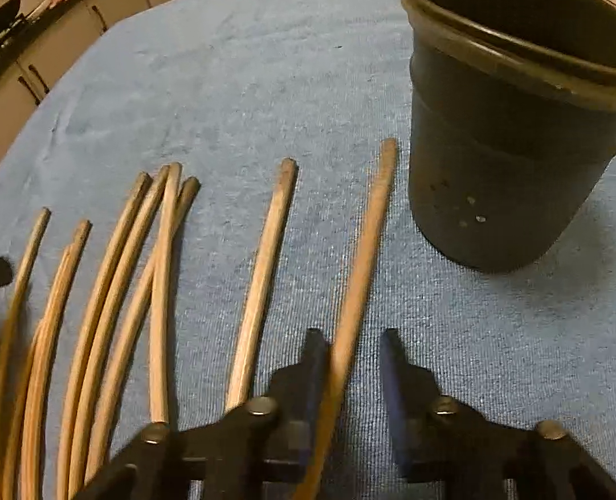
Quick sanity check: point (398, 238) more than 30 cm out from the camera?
no
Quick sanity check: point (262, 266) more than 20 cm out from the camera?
no
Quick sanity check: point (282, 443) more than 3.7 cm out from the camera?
yes
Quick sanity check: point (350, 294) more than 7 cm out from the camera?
yes
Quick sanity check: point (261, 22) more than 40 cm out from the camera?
no
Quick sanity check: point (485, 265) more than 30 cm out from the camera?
no
